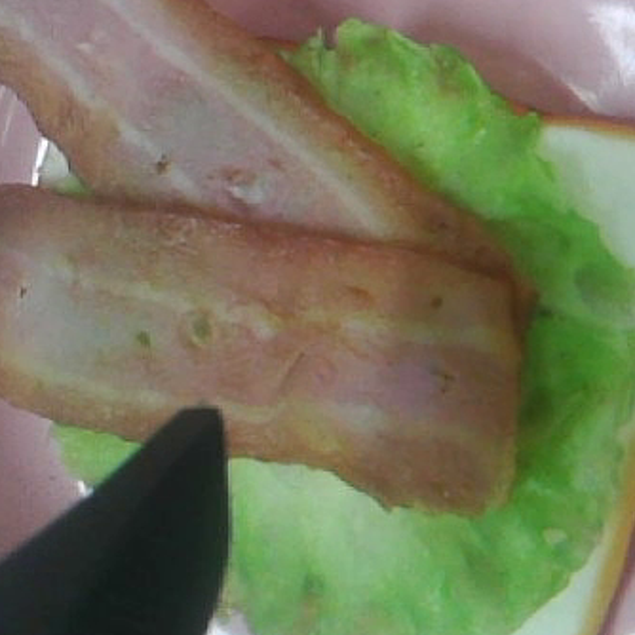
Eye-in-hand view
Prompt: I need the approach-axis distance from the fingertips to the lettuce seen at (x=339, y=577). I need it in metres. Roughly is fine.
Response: 0.04

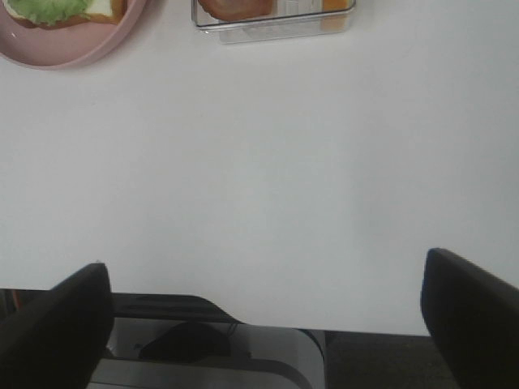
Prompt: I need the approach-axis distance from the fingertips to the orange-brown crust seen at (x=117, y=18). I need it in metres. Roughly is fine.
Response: 0.32

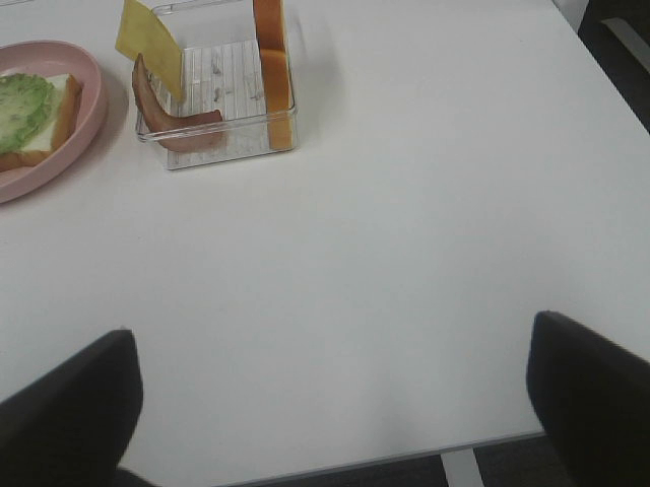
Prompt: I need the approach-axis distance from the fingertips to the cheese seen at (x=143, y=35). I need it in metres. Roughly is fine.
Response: 0.40

